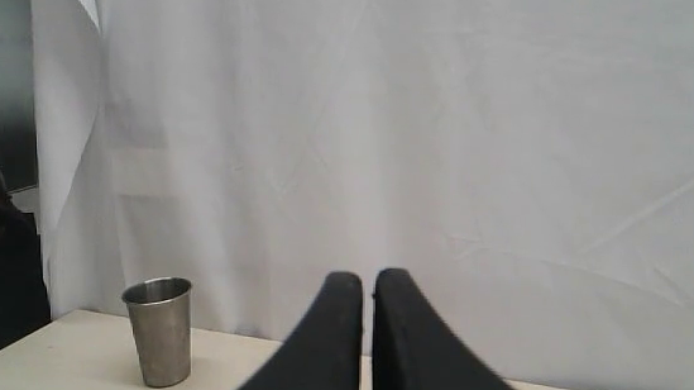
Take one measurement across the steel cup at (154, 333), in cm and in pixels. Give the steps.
Physical size ≈ 7.3 cm
Edge pixels: (133, 333), (190, 333)
Size in the image = 190 - 133 = 57 px
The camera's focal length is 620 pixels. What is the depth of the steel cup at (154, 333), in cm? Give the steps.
Depth = focal length * physical size / size in the image = 620 * 7.3 / 57 = 79.4 cm
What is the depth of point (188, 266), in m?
0.99
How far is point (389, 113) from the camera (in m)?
0.81
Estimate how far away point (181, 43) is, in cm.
91.8
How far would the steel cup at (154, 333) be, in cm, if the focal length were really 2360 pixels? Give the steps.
Depth = focal length * physical size / size in the image = 2360 * 7.3 / 57 = 302.2 cm
